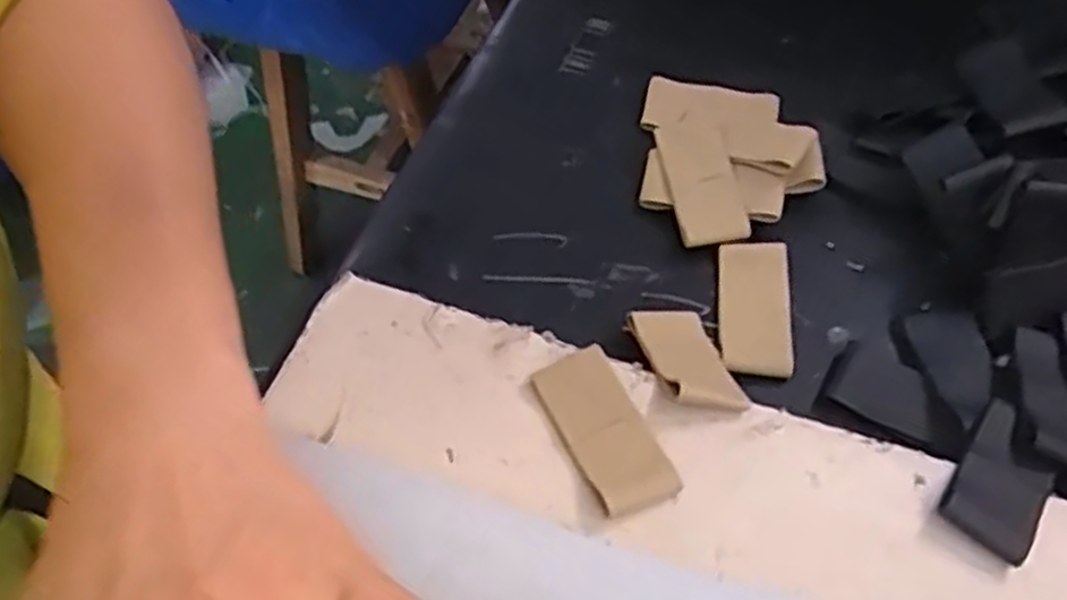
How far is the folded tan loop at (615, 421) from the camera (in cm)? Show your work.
Edges: (559, 359), (650, 506)
True size ≈ 6.0 cm
Size in the image = √((650 − 559)² + (506 − 359)²) = 173 px
Focal length ≈ 870 px
Distance from the camera = focal length × true size / size in the image = 870 × 6.0 / 173 = 30.2 cm
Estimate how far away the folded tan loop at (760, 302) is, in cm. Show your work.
Edges: (752, 242), (757, 375)
True size ≈ 5.3 cm
Size in the image = √((757 − 752)² + (375 − 242)²) = 133 px
Distance from the camera = focal length × true size / size in the image = 870 × 5.3 / 133 = 34.7 cm
